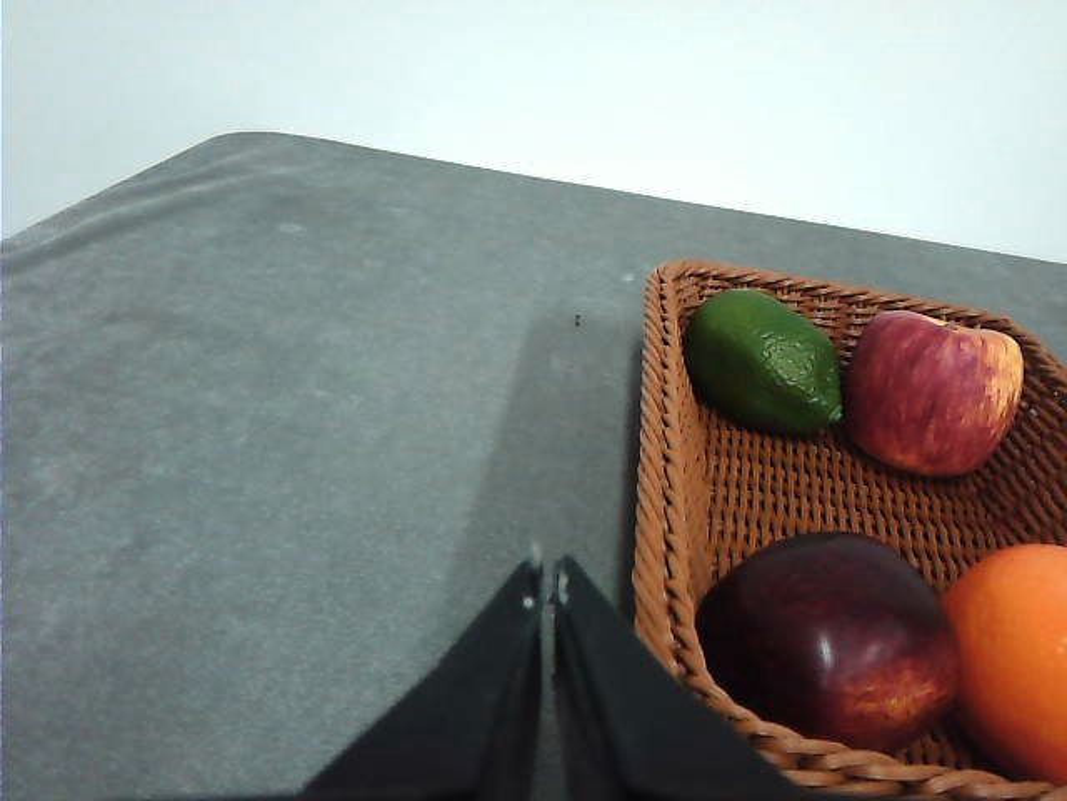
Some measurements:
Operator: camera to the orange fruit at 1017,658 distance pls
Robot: 20.3 cm
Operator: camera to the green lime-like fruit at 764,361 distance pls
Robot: 34.2 cm
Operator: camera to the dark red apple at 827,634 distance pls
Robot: 19.4 cm
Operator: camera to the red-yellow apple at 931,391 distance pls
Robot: 31.9 cm
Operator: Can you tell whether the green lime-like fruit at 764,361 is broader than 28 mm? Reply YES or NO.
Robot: YES
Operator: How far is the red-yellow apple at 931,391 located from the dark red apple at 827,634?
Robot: 16.6 cm
